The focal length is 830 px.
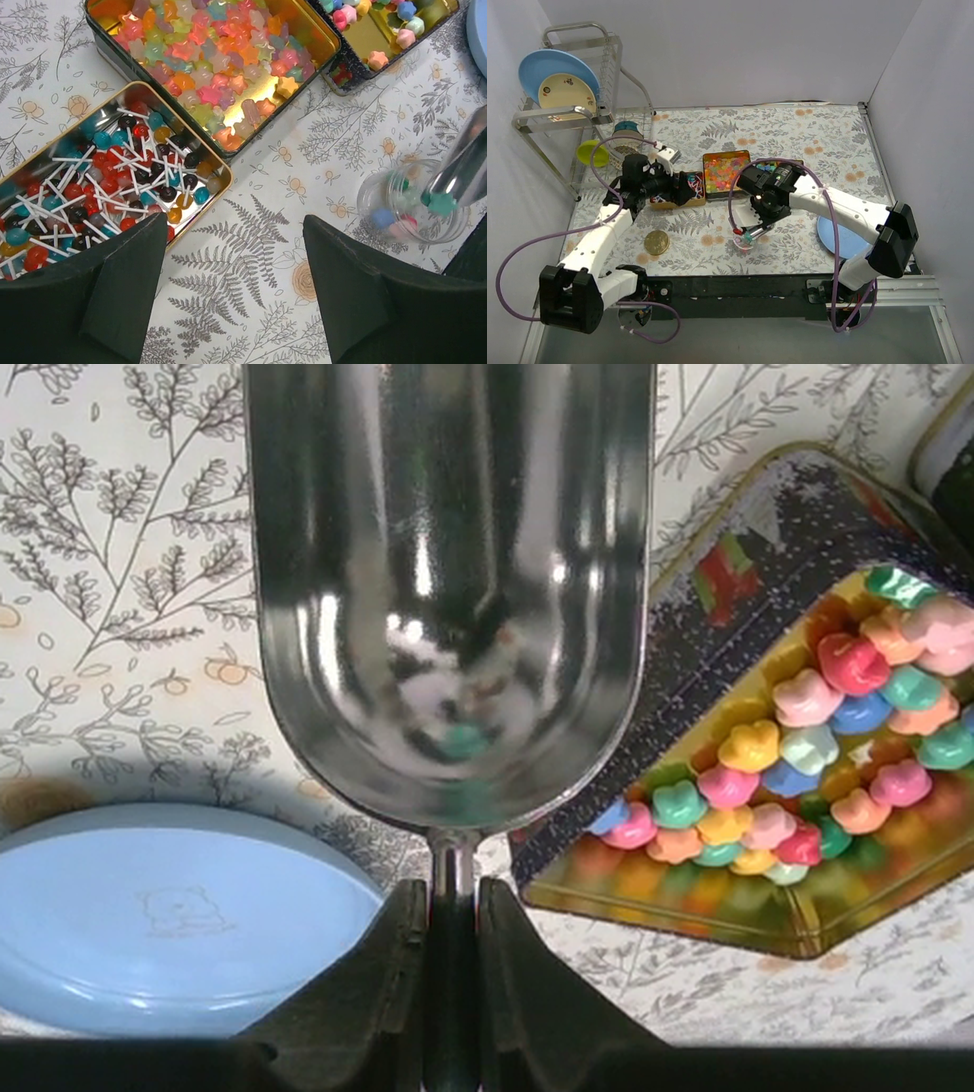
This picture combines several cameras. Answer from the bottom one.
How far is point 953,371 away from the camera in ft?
0.76

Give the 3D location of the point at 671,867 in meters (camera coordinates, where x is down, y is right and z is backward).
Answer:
(0.063, 0.082, -0.372)

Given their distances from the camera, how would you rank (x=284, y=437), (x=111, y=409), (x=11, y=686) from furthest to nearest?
1. (x=11, y=686)
2. (x=111, y=409)
3. (x=284, y=437)

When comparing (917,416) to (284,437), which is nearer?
(284,437)

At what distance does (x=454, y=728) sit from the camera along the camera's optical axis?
125 mm

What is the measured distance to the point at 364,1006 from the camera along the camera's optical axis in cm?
8.4

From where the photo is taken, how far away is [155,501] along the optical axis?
228 millimetres

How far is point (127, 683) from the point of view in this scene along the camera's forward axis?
10.82 inches

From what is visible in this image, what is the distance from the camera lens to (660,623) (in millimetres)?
263

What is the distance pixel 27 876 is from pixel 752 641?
29.6 centimetres

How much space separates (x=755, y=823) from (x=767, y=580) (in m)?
0.15

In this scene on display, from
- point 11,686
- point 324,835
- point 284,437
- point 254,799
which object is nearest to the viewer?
point 284,437

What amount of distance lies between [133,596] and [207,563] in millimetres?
26

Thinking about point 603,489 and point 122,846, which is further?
point 122,846

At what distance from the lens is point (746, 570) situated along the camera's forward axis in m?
0.23

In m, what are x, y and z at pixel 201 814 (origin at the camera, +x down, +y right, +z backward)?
(0.032, -0.106, -0.303)

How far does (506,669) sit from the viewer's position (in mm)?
124

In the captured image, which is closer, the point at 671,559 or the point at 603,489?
the point at 603,489

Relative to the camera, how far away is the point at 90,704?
280 mm

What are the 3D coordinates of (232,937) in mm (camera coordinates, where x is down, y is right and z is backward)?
(101, -123, -393)

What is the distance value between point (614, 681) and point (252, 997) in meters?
0.36

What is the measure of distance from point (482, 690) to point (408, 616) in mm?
15

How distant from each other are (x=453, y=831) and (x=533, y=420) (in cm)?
5.9
